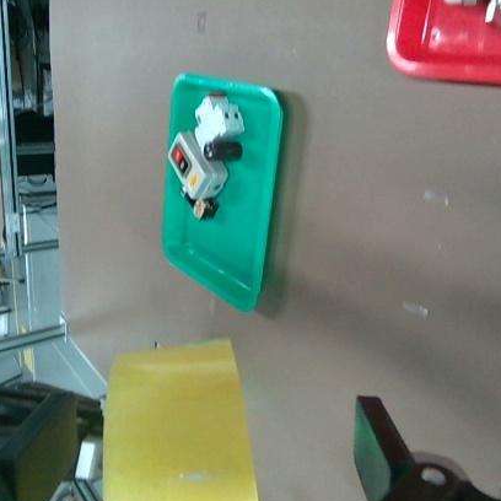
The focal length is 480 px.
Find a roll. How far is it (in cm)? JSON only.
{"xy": [178, 435], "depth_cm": 16.7}
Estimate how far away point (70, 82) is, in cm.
121.5
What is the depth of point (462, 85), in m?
0.461
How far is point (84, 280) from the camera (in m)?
1.333
